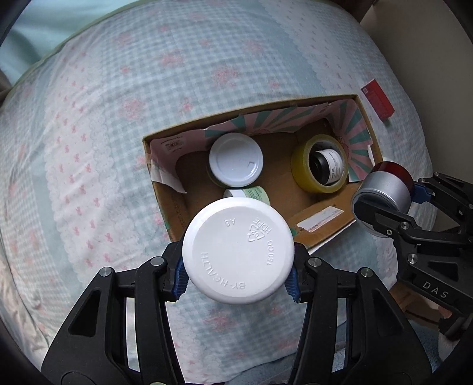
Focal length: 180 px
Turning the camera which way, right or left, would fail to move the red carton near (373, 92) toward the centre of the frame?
Left.
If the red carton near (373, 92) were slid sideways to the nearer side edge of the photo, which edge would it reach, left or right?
Right.
